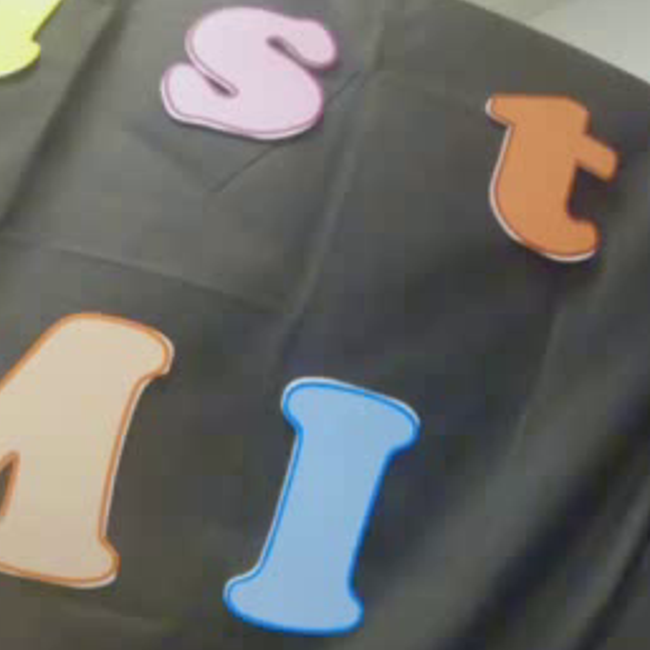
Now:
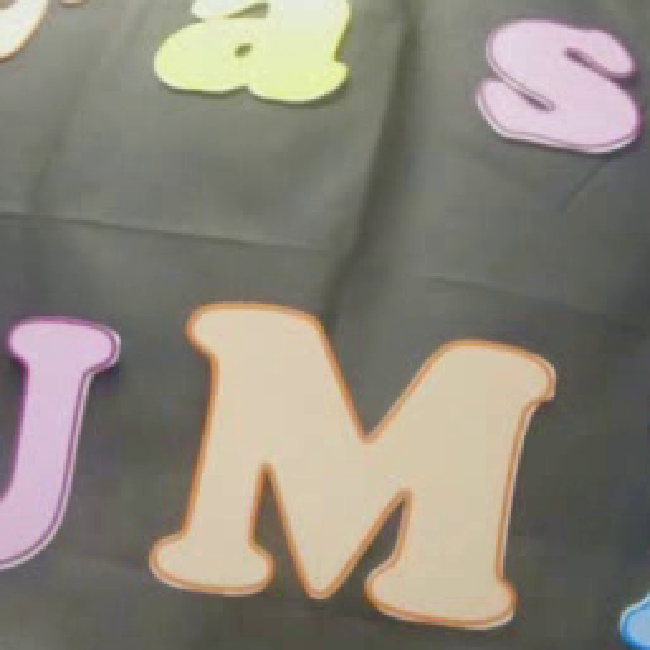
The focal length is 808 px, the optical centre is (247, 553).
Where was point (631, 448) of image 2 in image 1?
[247, 426]
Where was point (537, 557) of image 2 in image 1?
[142, 524]
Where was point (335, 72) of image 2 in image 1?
[28, 50]
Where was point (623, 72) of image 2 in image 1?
[321, 62]
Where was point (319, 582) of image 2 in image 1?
out of view
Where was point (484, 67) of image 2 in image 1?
[180, 51]
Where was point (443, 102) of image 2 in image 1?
[128, 84]
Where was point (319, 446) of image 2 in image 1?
out of view
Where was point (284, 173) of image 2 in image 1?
out of view
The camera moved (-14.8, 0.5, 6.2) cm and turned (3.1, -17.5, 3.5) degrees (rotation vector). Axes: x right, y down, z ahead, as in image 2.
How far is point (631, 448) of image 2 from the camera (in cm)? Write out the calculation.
Match in image 1: (247, 426)
Lens distortion: too large to triangulate
Depth ≈ 74.8 cm
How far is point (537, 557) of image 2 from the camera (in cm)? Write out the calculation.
Match in image 1: (142, 524)
Lens distortion: too large to triangulate
Depth ≈ 76.3 cm
